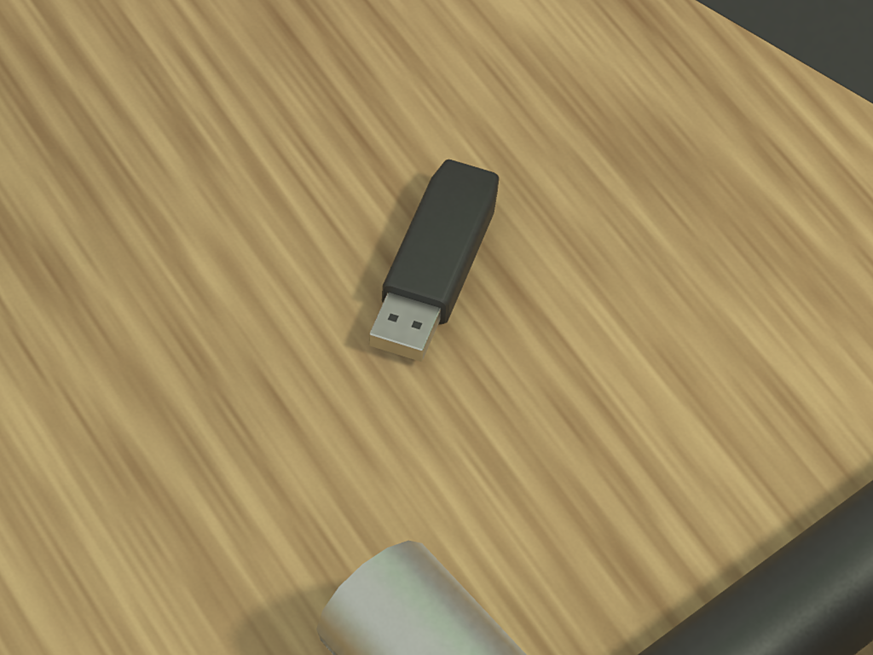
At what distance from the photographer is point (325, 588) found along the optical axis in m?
0.51

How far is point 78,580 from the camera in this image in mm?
504

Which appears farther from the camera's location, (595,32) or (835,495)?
(595,32)

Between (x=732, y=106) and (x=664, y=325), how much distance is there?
0.216 ft

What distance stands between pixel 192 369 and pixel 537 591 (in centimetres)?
8.8

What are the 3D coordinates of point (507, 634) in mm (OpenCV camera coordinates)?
(13, 58, 479)

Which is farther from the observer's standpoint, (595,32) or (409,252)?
(595,32)

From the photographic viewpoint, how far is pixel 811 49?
1.958 feet

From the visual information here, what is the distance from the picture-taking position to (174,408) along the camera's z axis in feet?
1.74

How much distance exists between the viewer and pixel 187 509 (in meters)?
0.52

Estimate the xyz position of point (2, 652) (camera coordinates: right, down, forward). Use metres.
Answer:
(-0.084, 0.063, 0.494)

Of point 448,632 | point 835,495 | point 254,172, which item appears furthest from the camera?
point 254,172

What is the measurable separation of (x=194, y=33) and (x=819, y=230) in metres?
0.15

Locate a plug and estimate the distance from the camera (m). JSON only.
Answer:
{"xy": [435, 258], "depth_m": 0.544}

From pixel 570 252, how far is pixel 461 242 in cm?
2.7

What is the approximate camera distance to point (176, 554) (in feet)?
1.67

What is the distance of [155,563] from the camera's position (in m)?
0.51

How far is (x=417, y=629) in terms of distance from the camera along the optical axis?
0.47 m
